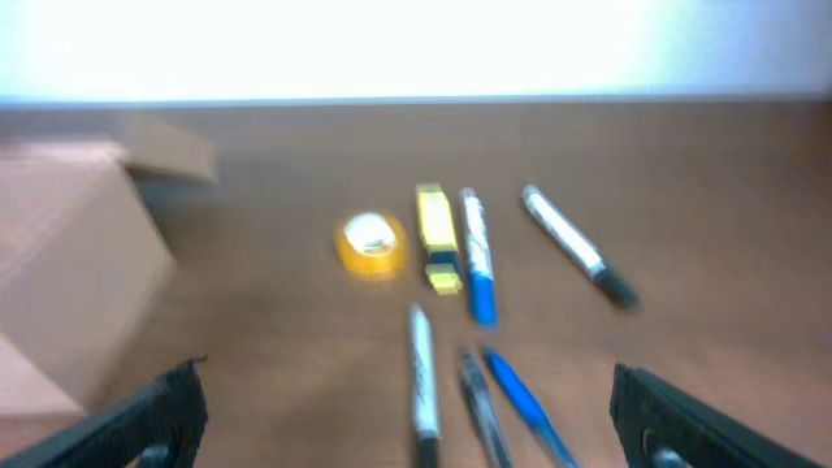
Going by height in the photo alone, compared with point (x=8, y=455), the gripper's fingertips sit higher.
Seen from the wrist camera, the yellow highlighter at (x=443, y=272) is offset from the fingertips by 2.2 cm right.
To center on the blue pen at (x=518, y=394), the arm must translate right.
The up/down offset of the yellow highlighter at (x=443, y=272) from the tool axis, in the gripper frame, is 8.6 cm down.
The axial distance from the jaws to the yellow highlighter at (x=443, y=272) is 20.2 cm.
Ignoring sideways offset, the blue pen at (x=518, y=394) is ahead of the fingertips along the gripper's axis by 11.3 cm.
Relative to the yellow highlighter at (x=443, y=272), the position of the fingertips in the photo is lower.
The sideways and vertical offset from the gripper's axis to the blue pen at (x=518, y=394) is 6.1 cm right and 11.7 cm down.
